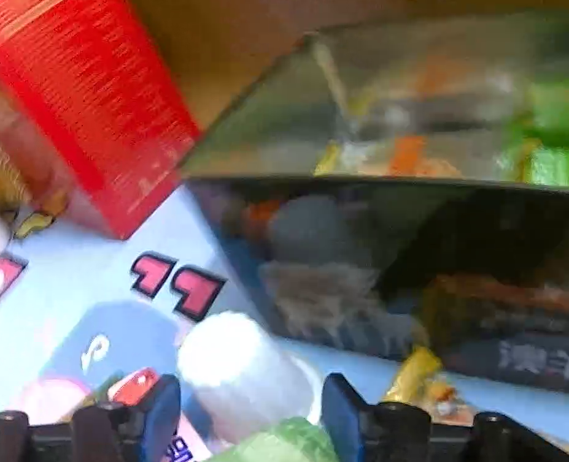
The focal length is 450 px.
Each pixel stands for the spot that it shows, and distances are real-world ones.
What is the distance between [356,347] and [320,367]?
19 mm

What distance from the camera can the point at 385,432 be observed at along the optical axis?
0.08 metres

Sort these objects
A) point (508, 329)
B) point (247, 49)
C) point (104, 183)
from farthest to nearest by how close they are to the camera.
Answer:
1. point (247, 49)
2. point (104, 183)
3. point (508, 329)

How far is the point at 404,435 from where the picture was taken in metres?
0.08

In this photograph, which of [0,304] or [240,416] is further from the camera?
[0,304]

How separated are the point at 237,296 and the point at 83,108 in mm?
140

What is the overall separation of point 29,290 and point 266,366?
250 mm

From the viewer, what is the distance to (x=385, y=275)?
125mm

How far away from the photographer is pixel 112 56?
0.799 ft

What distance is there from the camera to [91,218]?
290 millimetres

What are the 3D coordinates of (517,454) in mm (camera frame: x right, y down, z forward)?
(46, 41, 72)

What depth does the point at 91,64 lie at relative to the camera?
23.5 centimetres

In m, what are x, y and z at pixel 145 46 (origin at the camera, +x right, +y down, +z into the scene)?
(-0.084, -0.117, 0.260)

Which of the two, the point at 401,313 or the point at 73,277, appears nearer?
the point at 401,313

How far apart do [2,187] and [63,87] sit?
0.22 meters

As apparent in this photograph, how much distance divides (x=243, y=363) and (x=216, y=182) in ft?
0.17

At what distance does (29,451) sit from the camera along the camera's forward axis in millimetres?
72

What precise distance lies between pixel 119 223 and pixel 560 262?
24.8 cm

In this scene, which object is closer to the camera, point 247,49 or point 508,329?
point 508,329

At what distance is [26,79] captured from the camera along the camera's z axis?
0.679ft

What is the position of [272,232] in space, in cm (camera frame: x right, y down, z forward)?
(-0.4, 0.0, 13.5)

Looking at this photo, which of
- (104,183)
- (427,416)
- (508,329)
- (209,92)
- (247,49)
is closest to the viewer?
(427,416)

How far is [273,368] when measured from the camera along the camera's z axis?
0.13 meters
